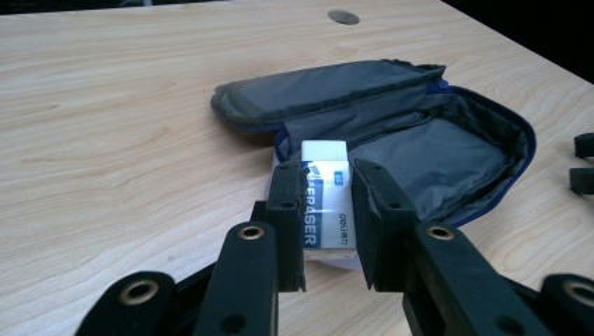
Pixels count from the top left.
> Tell me how far into the scene the eraser located at column 325, row 203 sits, measured from the camera. [cm] Roughly is fine. Spell it out.
eleven centimetres
> What's the range from the camera to the spot at column 251, row 115, in cm? Roughly is fine. Spell it out.
twenty-two centimetres
> What is the depth separation between the spot at column 329, row 137 and the spot at column 250, row 66, the farther of the two, in cm? Roughly is fine. Spell it out.
eight centimetres
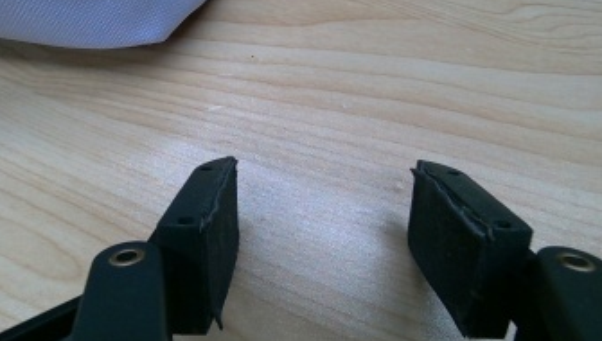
> Tell me how far into the scene the spot at column 538, row 97 sits, measured from the camera. [cm] Roughly is fine. Spell it out.
fourteen centimetres
> What's the range from the camera to the spot at column 541, row 20, in cm? Roughly is fine. Spell it out.
sixteen centimetres
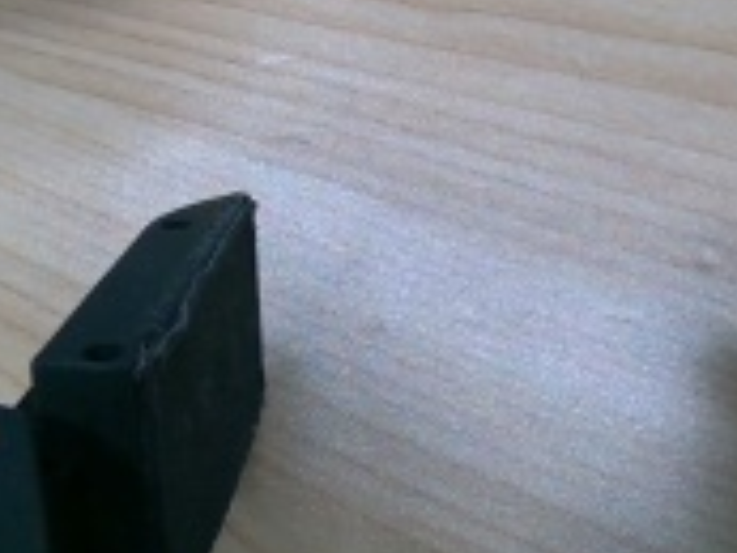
> Tell me how far into the scene the spot at column 398, row 401 sits, measured from the camera. [cm] Roughly is fine. Spell it out.
eleven centimetres
> What's the range from the camera to the bare counter located at column 607, row 2, in cm? Roughly is fine. Spell it out.
thirteen centimetres
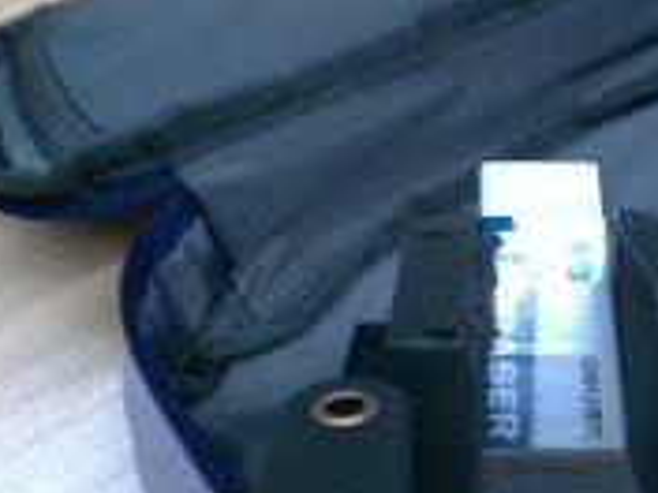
> Tell me how far into the scene the white eraser located at column 543, row 293 sits, measured from the camera. [cm] Roughly is fine. Spell it out.
eleven centimetres
> What's the range from the camera to the spot at column 637, row 338, in cm? Roughly is fine. Spell it out.
nine centimetres
